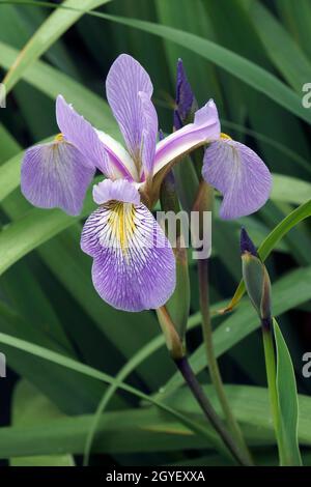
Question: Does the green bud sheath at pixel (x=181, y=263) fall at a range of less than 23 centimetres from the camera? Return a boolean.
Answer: false

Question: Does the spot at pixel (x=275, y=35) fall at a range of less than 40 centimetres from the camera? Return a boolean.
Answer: false

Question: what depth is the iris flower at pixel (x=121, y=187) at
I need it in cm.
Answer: about 36.9 centimetres

